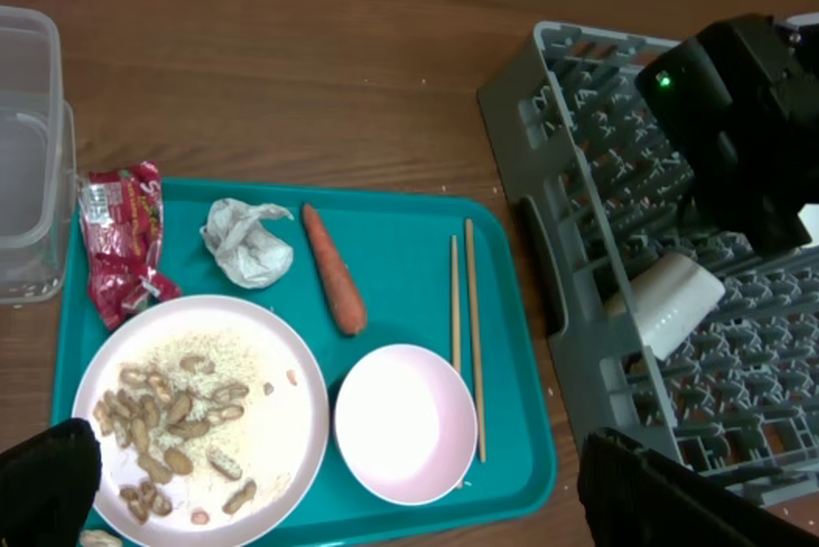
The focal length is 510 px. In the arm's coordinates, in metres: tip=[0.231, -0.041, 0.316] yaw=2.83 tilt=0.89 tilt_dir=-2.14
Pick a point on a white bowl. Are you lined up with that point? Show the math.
White bowl: at (407, 419)
Spot straight below the gripper: (208, 469)
Gap right in the picture: about 0.161 m
Gap up in the picture: about 0.042 m
Picture right, in the arm's axes = (cos(yaw), sin(yaw)) = (cos(2.83), sin(2.83)) = (-0.952, 0.307)
Picture up, in the arm's axes = (-sin(yaw), cos(yaw)) = (-0.307, -0.952)
Move = gap right * picture right + gap up * picture up = 0.161 * (-0.952, 0.307) + 0.042 * (-0.307, -0.952) = (-0.166, 0.009) m
Goal = tip + move = (0.231, -0.041) + (-0.166, 0.009) = (0.065, -0.032) m
Length of the move = sqrt((-0.166)^2 + 0.009^2) = 0.166 m
Lined up (within 0.02 m)? 0.166 >= 0.02, so no
